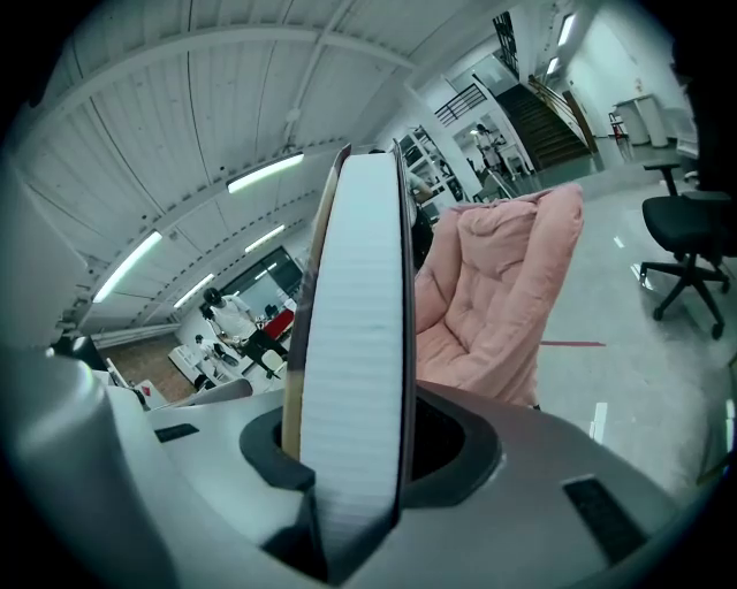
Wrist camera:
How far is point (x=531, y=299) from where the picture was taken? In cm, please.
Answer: 22.0
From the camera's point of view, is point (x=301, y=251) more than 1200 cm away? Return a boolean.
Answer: false
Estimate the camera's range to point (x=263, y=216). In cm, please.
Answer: 356.1
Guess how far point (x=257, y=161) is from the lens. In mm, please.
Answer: 1915
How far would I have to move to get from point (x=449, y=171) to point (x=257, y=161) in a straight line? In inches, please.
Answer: 113.1
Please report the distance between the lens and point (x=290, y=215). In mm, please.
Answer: 4273
